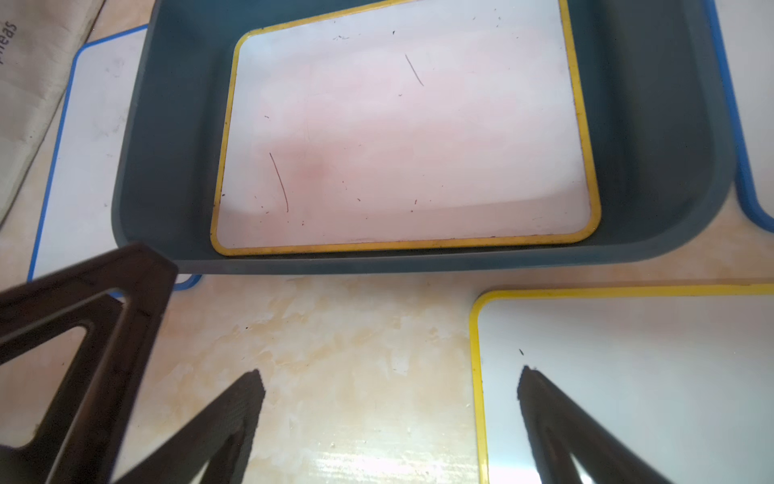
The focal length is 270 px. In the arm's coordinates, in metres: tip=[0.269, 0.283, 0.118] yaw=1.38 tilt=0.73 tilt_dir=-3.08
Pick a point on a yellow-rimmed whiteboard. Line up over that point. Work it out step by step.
Yellow-rimmed whiteboard: at (398, 138)
Where the gripper would land: (419, 349)
Error right in the picture ≈ -0.013 m
Error up in the picture ≈ 0.155 m
Picture right, in the arm's axes = (cos(yaw), sin(yaw)) = (cos(1.38), sin(1.38)) = (0.190, 0.982)
Picture up, in the arm's axes = (-sin(yaw), cos(yaw)) = (-0.982, 0.190)
Move = error right × picture right + error up × picture up = -0.013 × (0.190, 0.982) + 0.155 × (-0.982, 0.190) = (-0.155, 0.017) m
Target = tip + move = (0.269, 0.283) + (-0.155, 0.017) = (0.114, 0.300) m
Distance to move = √((-0.155)² + 0.017²) = 0.156 m
Already lined up (within 0.02 m)? 0.156 ≥ 0.02, so no
